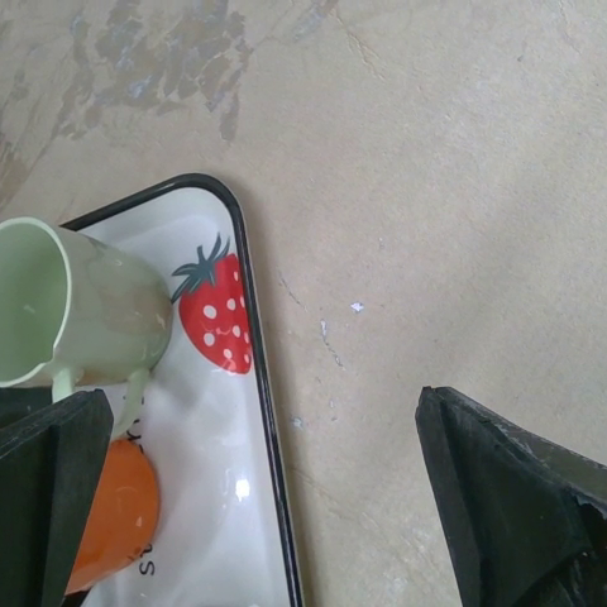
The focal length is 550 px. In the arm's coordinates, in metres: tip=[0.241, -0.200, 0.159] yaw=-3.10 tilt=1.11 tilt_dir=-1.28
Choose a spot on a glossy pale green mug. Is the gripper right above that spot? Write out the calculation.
Glossy pale green mug: at (23, 328)
Going straight down, the gripper lands at: (401, 415)
Gap right in the image ≈ -0.203 m
Gap up in the image ≈ 0.048 m
Image right, in the arm's axes = (cos(yaw), sin(yaw)) = (cos(-3.10), sin(-3.10)) = (-0.999, -0.042)
Image up, in the arm's axes = (-sin(yaw), cos(yaw)) = (0.042, -0.999)
Move = gap right · image right + gap up · image up = -0.203 · (-0.999, -0.042) + 0.048 · (0.042, -0.999) = (0.205, -0.039) m
Target = tip + move = (0.241, -0.200) + (0.205, -0.039) = (0.446, -0.239) m
Distance to move = √(0.205² + (-0.039)²) = 0.209 m
Lined up (within 0.02 m)? 0.209 ≥ 0.02, so no
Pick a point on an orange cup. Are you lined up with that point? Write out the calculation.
Orange cup: at (123, 515)
Going straight down, the gripper lands at: (401, 415)
Gap right in the image ≈ -0.145 m
Gap up in the image ≈ -0.053 m
Image right, in the arm's axes = (cos(yaw), sin(yaw)) = (cos(-3.10), sin(-3.10)) = (-0.999, -0.042)
Image up, in the arm's axes = (-sin(yaw), cos(yaw)) = (0.042, -0.999)
Move = gap right · image right + gap up · image up = -0.145 · (-0.999, -0.042) + (-0.053) · (0.042, -0.999) = (0.143, 0.059) m
Target = tip + move = (0.241, -0.200) + (0.143, 0.059) = (0.384, -0.141) m
Distance to move = √(0.143² + 0.059²) = 0.155 m
Lined up (within 0.02 m)? 0.155 ≥ 0.02, so no
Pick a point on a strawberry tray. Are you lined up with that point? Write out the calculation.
Strawberry tray: at (216, 559)
Going straight down, the gripper lands at: (401, 415)
Gap right in the image ≈ -0.105 m
Gap up in the image ≈ -0.078 m
Image right, in the arm's axes = (cos(yaw), sin(yaw)) = (cos(-3.10), sin(-3.10)) = (-0.999, -0.042)
Image up, in the arm's axes = (-sin(yaw), cos(yaw)) = (0.042, -0.999)
Move = gap right · image right + gap up · image up = -0.105 · (-0.999, -0.042) + (-0.078) · (0.042, -0.999) = (0.102, 0.082) m
Target = tip + move = (0.241, -0.200) + (0.102, 0.082) = (0.343, -0.118) m
Distance to move = √(0.102² + 0.082²) = 0.131 m
Lined up (within 0.02 m)? 0.131 ≥ 0.02, so no
